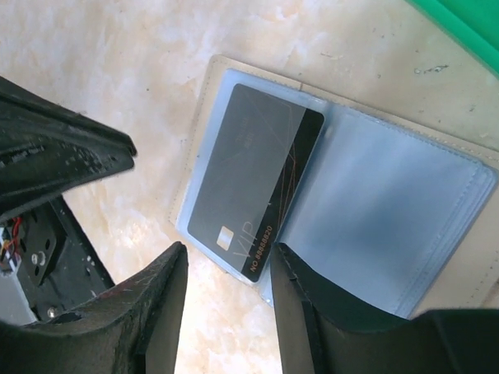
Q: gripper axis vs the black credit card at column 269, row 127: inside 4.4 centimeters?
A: Yes.
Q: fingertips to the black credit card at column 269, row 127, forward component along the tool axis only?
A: Around 5.4 centimeters forward.
